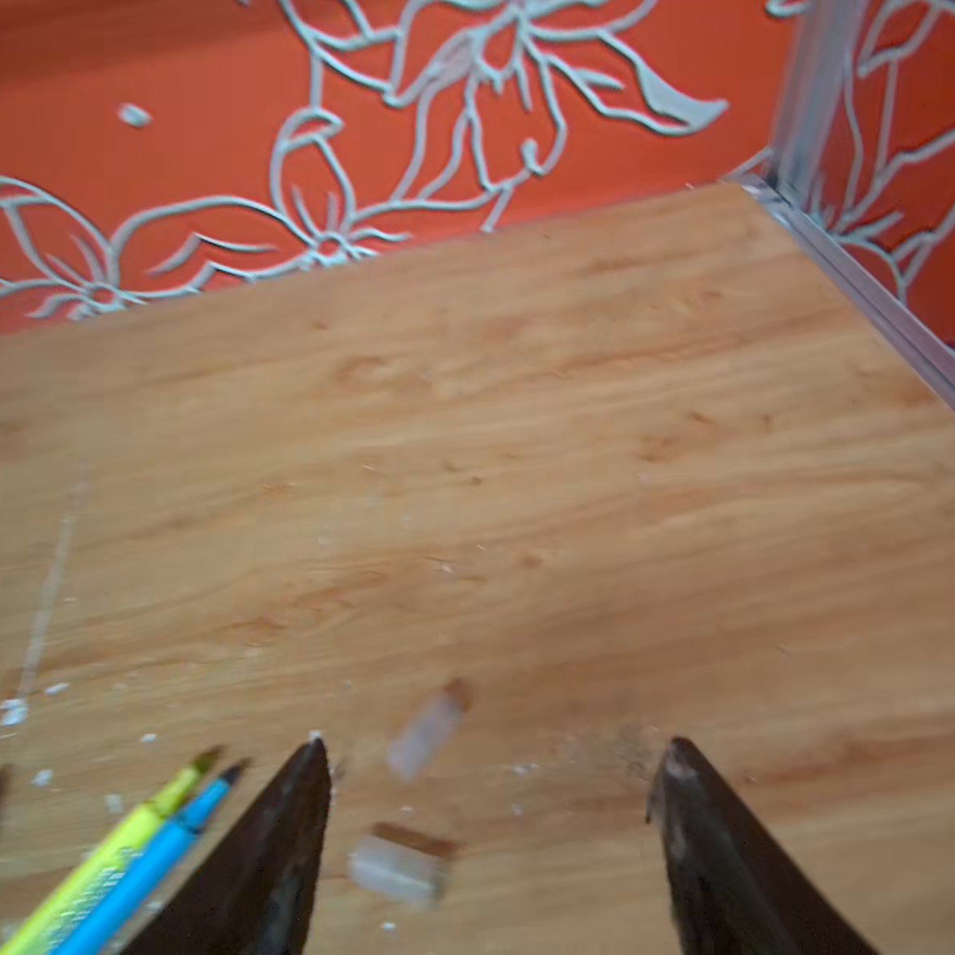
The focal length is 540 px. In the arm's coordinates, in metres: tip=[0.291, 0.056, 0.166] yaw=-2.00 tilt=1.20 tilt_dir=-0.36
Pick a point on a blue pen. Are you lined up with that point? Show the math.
Blue pen: at (180, 833)
Spot straight below the gripper: (555, 878)
Error right in the image ≈ -0.153 m
Error up in the image ≈ 0.015 m
Image right, in the arm's axes = (cos(yaw), sin(yaw)) = (cos(-2.00), sin(-2.00)) = (-0.416, -0.909)
Image up, in the arm's axes = (-sin(yaw), cos(yaw)) = (0.909, -0.416)
Move = error right × image right + error up × image up = -0.153 × (-0.416, -0.909) + 0.015 × (0.909, -0.416) = (0.077, 0.133) m
Goal = tip + move = (0.291, 0.056) + (0.077, 0.133) = (0.368, 0.189) m
Length of the move = √(0.077² + 0.133²) = 0.154 m
Lined up (within 0.02 m)? 0.154 ≥ 0.02, so no
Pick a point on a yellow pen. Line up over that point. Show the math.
Yellow pen: at (68, 903)
Spot straight below the gripper: (555, 878)
Error right in the image ≈ -0.192 m
Error up in the image ≈ -0.006 m
Image right, in the arm's axes = (cos(yaw), sin(yaw)) = (cos(-2.00), sin(-2.00)) = (-0.416, -0.909)
Image up, in the arm's axes = (-sin(yaw), cos(yaw)) = (0.909, -0.416)
Move = error right × image right + error up × image up = -0.192 × (-0.416, -0.909) + (-0.006) × (0.909, -0.416) = (0.074, 0.177) m
Goal = tip + move = (0.291, 0.056) + (0.074, 0.177) = (0.365, 0.233) m
Length of the move = √(0.074² + 0.177²) = 0.192 m
Already lined up (within 0.02 m)? 0.192 ≥ 0.02, so no
